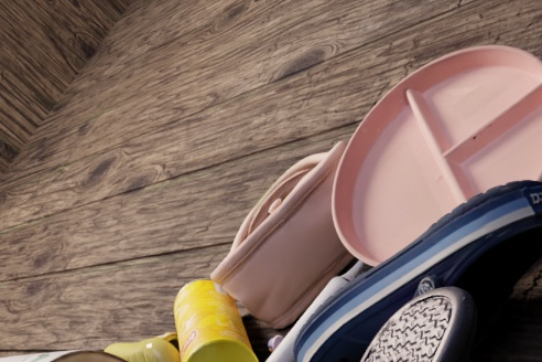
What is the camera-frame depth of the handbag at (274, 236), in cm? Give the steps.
Edge pixels: (346, 143), (213, 282)
True size across the view ≈ 20.5 cm
Size in pixels = √((346 − 213)² + (282 − 143)²) = 192 px
Focal length ≈ 1010 px
Distance from the camera = focal length × true size / size in pixels = 1010 × 20.5 / 192 = 107.8 cm
